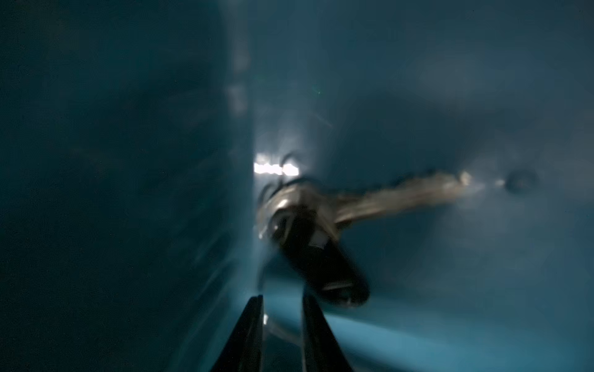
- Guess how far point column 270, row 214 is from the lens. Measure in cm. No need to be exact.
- Close to 8 cm.
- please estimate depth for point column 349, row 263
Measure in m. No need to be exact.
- I'd estimate 0.08 m.
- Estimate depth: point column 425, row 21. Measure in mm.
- Roughly 39 mm.
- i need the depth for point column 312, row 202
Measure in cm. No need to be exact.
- Point column 312, row 202 sits about 7 cm away.
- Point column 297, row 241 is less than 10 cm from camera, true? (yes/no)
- yes
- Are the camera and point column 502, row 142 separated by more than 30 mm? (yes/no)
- yes
